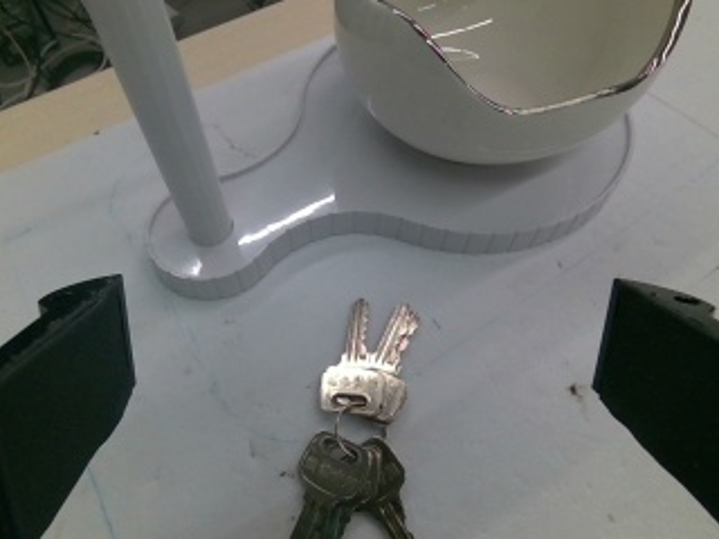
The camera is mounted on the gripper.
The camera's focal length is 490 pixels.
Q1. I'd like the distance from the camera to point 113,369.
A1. It's roughly 77 mm from the lens.

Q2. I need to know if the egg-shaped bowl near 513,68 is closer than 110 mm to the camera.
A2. no

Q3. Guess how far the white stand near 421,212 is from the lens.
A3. Maybe 223 mm.

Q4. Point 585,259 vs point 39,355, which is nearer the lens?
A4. It looks like point 39,355 is nearer.

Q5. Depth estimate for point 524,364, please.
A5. I'd estimate 202 mm.

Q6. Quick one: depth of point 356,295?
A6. Roughly 215 mm from the viewpoint.

